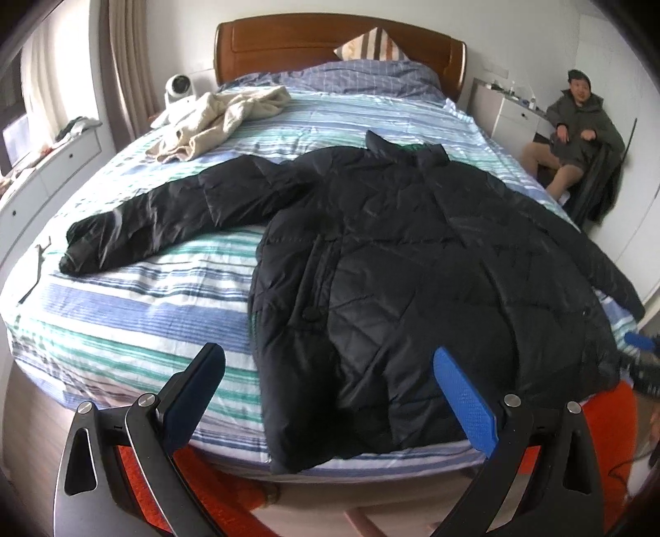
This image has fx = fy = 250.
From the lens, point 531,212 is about forty centimetres away.
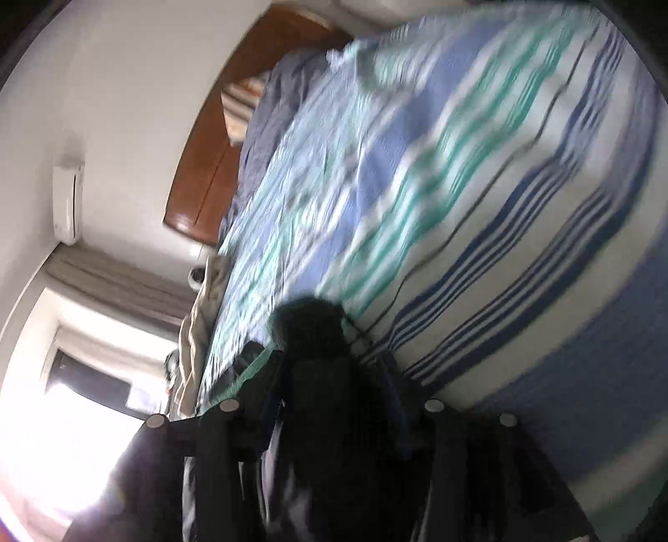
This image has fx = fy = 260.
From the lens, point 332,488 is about seven centimetres away.
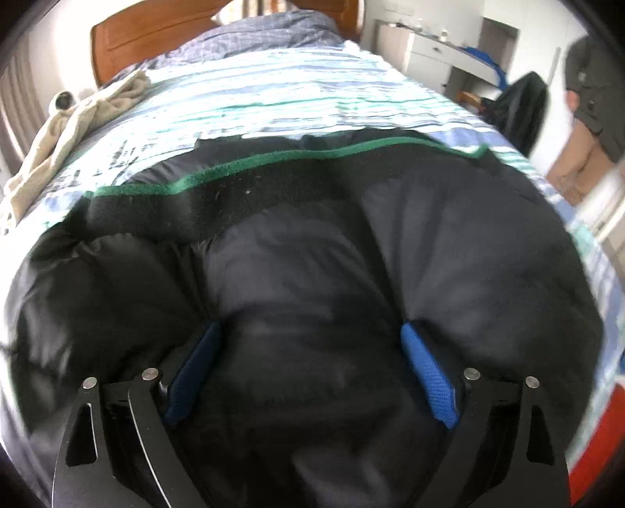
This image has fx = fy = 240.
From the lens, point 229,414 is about seven centimetres away.
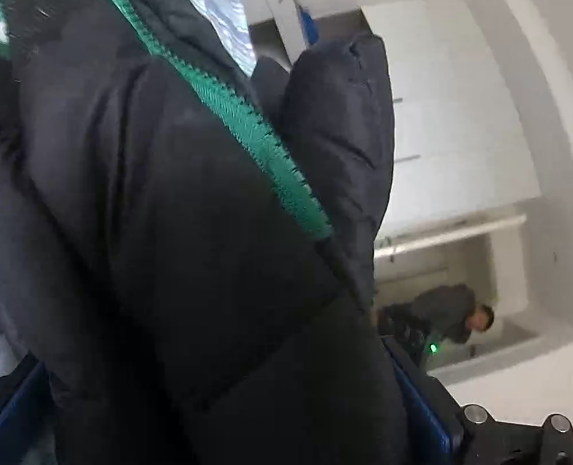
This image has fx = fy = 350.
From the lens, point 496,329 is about two hundred seventy-nine centimetres away.
